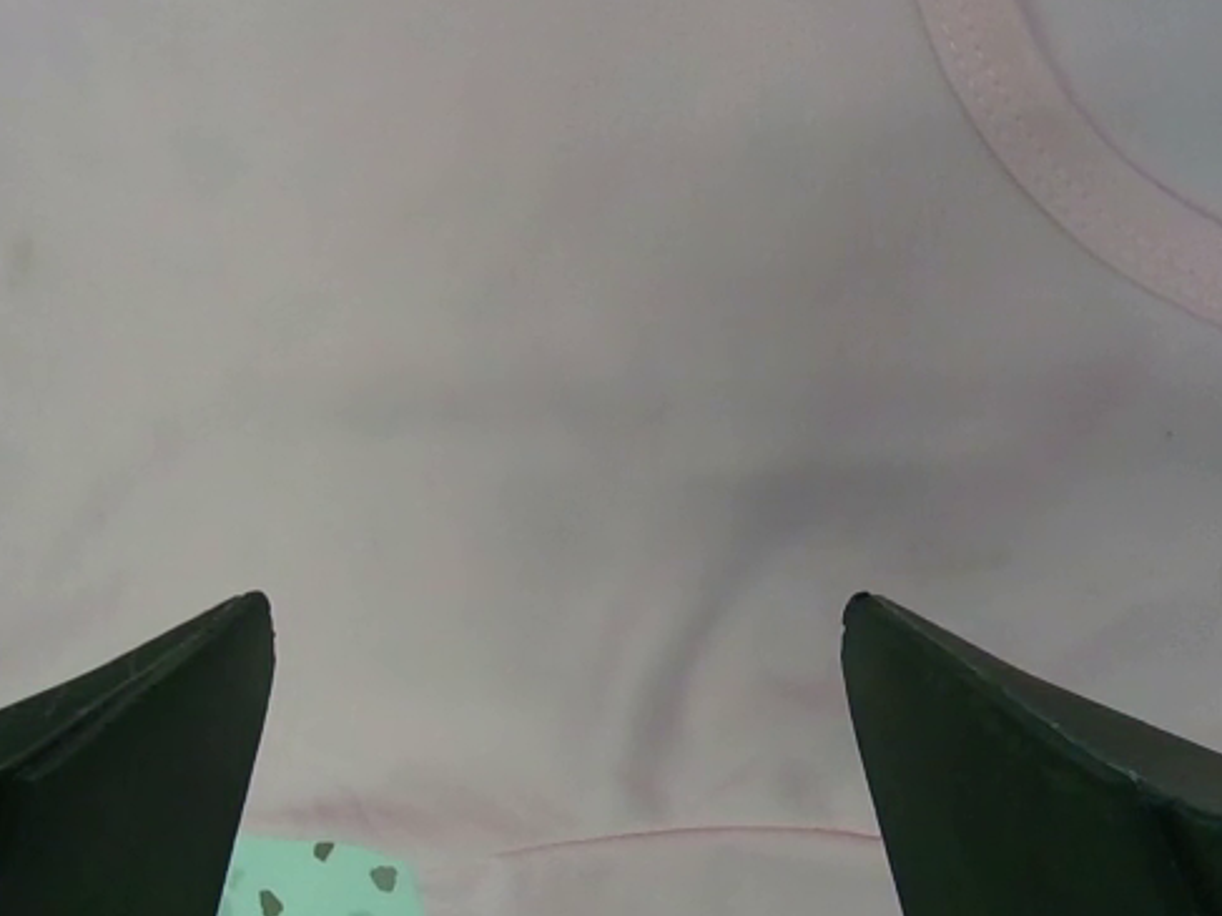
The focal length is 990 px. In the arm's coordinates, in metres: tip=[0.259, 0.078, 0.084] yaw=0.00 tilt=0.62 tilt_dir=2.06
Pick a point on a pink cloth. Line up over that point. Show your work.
Pink cloth: at (525, 277)
Going straight down, the gripper lands at: (668, 468)
Error right in the picture ≈ -0.032 m
Error up in the picture ≈ 0.040 m
Picture right, in the arm's axes = (cos(yaw), sin(yaw)) = (cos(0.00), sin(0.00)) = (1.000, 0.000)
Picture up, in the arm's axes = (-sin(yaw), cos(yaw)) = (0.000, 1.000)
Move = error right × picture right + error up × picture up = -0.032 × (1.000, 0.000) + 0.040 × (0.000, 1.000) = (-0.032, 0.040) m
Goal = tip + move = (0.259, 0.078) + (-0.032, 0.040) = (0.227, 0.118) m
Length of the move = √((-0.032)² + 0.040²) = 0.051 m
Lined up before moving (within 0.02 m)? 0.051 ≥ 0.02, so no
